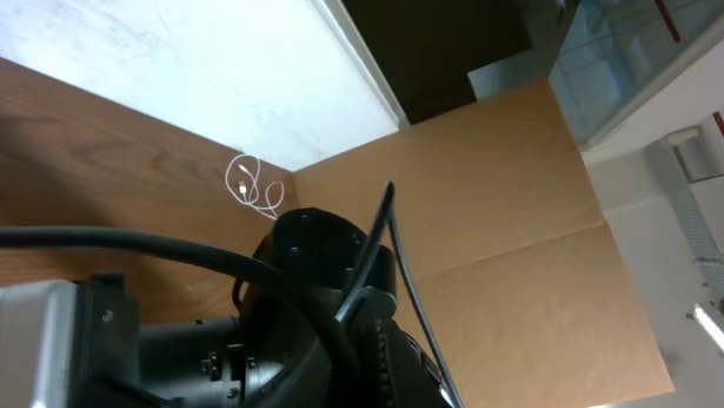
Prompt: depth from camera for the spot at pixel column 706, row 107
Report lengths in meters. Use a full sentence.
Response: The spot at pixel column 706, row 107 has a depth from the camera of 1.864 m.

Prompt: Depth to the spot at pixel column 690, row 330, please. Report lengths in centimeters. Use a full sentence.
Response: Seen from the camera, the spot at pixel column 690, row 330 lies at a depth of 241.2 cm.

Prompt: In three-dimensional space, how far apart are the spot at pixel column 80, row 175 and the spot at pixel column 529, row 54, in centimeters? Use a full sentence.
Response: The estimated distance from the spot at pixel column 529, row 54 to the spot at pixel column 80, row 175 is 103.6 cm.

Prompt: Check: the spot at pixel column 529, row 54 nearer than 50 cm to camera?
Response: Nope

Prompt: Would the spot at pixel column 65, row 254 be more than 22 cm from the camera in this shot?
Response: Yep

